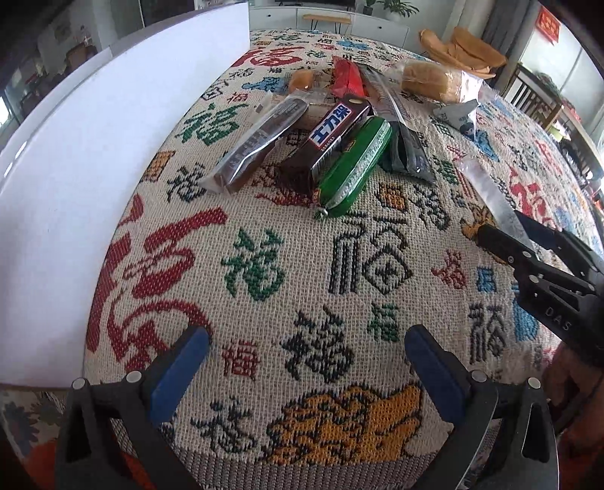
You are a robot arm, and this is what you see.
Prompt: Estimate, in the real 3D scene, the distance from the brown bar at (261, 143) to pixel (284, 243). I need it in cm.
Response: 7.0 cm

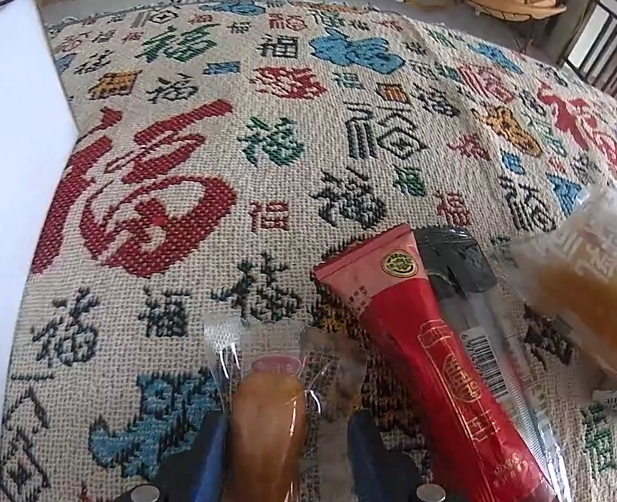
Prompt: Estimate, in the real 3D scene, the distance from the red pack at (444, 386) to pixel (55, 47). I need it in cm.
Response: 41.0 cm

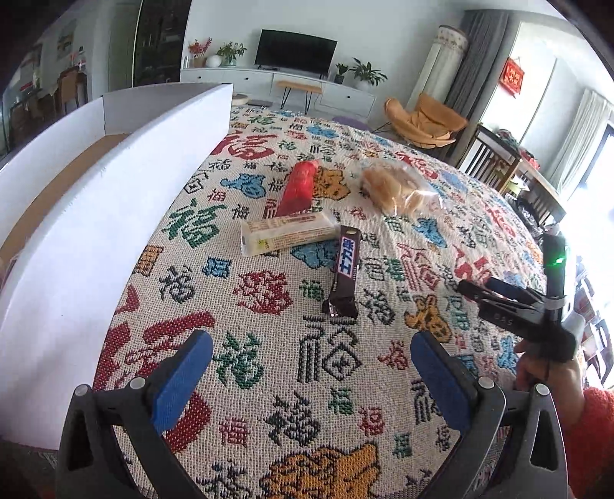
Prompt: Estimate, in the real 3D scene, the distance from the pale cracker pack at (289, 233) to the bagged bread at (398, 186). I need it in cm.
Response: 16.3 cm

